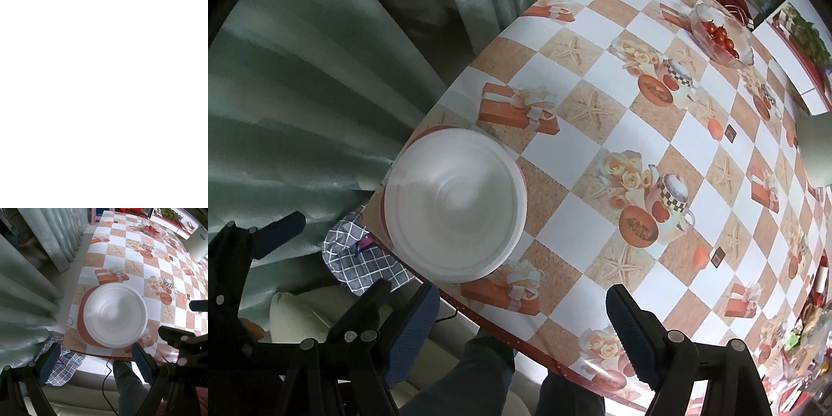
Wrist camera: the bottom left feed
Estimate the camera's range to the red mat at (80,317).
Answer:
236mm
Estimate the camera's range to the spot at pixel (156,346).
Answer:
249mm
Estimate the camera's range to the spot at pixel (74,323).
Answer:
253mm
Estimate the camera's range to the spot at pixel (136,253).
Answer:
302mm
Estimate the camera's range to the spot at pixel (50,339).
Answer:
664mm
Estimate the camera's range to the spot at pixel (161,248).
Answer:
315mm
